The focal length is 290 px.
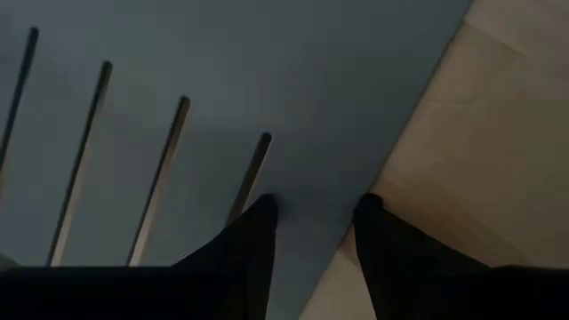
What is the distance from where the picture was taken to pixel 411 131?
0.284 feet

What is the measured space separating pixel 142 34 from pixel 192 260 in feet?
0.296

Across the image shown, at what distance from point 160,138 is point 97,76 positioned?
3.8cm

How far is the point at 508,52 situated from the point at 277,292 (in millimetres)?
102

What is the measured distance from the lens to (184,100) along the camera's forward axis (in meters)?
0.108

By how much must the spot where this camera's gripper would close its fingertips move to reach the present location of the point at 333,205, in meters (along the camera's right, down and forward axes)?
(0.005, -0.004, -0.013)

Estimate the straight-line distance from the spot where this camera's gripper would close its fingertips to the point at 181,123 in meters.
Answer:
0.061

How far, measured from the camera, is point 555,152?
71 millimetres

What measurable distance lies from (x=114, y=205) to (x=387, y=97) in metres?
0.118

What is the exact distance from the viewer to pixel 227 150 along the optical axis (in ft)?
0.348

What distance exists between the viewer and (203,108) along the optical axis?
0.106m

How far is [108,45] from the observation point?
0.112 metres

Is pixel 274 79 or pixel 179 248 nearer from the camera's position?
pixel 274 79

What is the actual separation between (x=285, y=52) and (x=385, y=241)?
0.215 feet

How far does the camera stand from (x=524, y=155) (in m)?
0.074

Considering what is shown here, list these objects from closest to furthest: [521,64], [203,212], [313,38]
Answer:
[521,64] < [313,38] < [203,212]

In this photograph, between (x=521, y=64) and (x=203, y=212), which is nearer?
(x=521, y=64)

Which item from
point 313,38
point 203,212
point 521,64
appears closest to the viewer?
point 521,64

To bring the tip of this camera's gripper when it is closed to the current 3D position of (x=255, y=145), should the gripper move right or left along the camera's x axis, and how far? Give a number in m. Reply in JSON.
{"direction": "left", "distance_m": 0.022}

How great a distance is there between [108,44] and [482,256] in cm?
14.9

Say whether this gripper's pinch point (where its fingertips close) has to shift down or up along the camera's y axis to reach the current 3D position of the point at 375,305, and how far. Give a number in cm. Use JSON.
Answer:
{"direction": "down", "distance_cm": 2.5}

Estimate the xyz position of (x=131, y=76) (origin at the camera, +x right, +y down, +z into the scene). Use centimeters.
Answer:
(-6.1, -3.3, 11.2)

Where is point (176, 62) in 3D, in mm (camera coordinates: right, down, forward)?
(-41, -37, 106)

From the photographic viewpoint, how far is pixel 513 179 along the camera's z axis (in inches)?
2.98

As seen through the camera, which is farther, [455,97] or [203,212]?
[203,212]

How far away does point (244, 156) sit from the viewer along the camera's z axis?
4.11 inches

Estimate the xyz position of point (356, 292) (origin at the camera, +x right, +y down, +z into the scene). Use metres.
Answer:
(0.023, 0.044, 0.096)
